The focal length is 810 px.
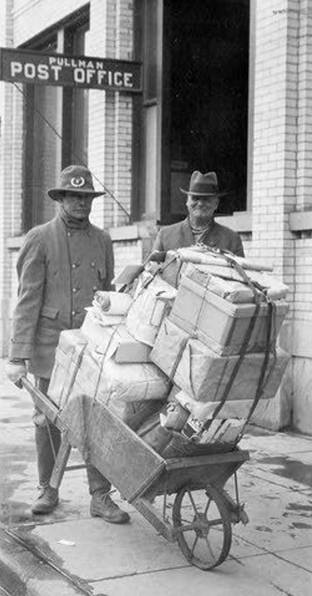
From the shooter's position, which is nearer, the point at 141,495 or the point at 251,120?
the point at 141,495

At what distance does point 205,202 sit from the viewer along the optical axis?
5706 millimetres

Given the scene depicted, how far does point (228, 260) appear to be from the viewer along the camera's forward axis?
3.91 meters

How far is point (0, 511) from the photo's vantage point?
519 centimetres

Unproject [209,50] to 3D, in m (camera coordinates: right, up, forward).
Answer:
(0.59, 2.77, 9.17)

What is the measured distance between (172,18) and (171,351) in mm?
6390

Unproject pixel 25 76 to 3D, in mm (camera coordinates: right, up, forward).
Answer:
(-1321, 2233, 8236)

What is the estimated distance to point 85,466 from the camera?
4819 mm

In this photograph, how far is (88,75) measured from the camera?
8708mm

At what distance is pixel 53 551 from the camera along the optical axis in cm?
443

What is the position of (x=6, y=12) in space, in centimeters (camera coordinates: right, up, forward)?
(-213, 408, 1167)

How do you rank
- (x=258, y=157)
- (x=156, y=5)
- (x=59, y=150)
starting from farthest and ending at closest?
(x=59, y=150) > (x=156, y=5) > (x=258, y=157)

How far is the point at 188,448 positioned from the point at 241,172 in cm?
636

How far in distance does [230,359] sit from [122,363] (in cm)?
65

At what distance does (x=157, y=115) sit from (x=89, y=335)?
18.3 feet

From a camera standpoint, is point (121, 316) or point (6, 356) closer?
point (121, 316)

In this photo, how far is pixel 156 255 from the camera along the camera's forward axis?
4212 millimetres

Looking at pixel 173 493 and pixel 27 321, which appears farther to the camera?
pixel 27 321

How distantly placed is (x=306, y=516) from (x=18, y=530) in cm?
178

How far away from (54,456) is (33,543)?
2.52ft

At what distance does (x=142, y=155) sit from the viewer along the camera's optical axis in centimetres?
979

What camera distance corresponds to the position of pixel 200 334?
145 inches

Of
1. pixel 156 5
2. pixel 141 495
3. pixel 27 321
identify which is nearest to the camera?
pixel 141 495
